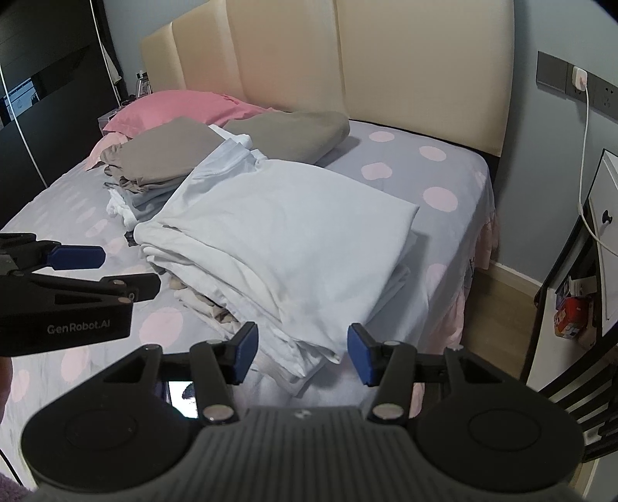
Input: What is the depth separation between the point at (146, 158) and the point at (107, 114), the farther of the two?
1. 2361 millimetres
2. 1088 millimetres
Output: 2
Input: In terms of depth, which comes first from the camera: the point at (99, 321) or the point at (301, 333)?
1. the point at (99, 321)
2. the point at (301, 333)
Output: 1
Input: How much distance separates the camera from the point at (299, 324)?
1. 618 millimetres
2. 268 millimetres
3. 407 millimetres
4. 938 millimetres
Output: 2
